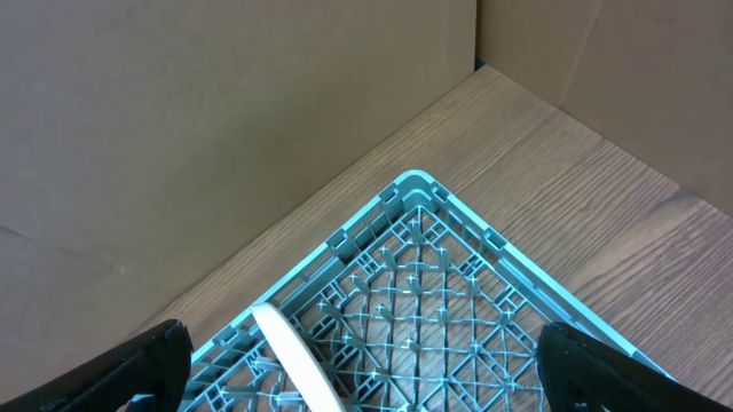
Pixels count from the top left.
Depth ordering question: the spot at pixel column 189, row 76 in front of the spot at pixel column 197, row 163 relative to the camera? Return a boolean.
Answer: true
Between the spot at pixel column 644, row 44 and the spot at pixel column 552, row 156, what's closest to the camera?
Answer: the spot at pixel column 644, row 44
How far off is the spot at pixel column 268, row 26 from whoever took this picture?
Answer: 0.40 m
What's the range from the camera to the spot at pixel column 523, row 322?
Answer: 0.49 m
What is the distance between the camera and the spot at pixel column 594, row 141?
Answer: 0.58 m
